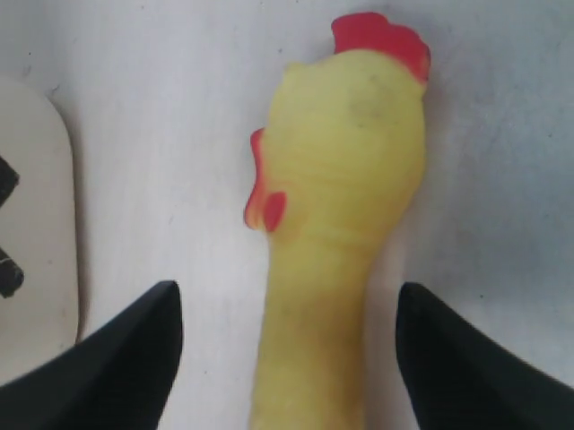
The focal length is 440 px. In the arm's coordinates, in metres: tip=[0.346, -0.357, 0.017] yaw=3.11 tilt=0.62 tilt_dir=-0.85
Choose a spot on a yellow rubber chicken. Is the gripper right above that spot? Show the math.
Yellow rubber chicken: at (339, 147)
Spot straight below the gripper: (292, 312)
Gap right in the image ≈ 0.018 m
Gap up in the image ≈ 0.042 m
Image right, in the arm's axes = (cos(yaw), sin(yaw)) = (cos(3.11), sin(3.11)) = (-1.000, 0.032)
Image up, in the arm's axes = (-sin(yaw), cos(yaw)) = (-0.032, -1.000)
Move = gap right × image right + gap up × image up = 0.018 × (-1.000, 0.032) + 0.042 × (-0.032, -1.000) = (-0.019, -0.041) m
Target = tip + move = (0.346, -0.357) + (-0.019, -0.041) = (0.327, -0.398) m
Length of the move = √((-0.019)² + (-0.041)²) = 0.045 m
Lined up (within 0.02 m)? 0.045 ≥ 0.02, so no
